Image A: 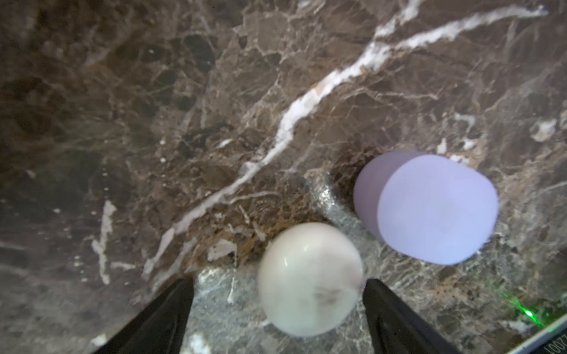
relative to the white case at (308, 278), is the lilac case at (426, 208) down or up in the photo up
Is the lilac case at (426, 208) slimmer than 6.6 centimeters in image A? yes
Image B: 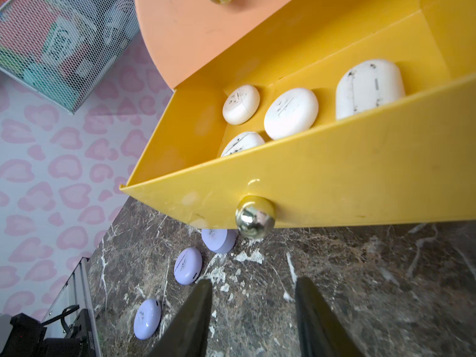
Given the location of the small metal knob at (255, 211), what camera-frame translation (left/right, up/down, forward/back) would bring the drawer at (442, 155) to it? left: 5.7 centimeters, down: 2.4 centimeters and forward: 4.7 centimeters
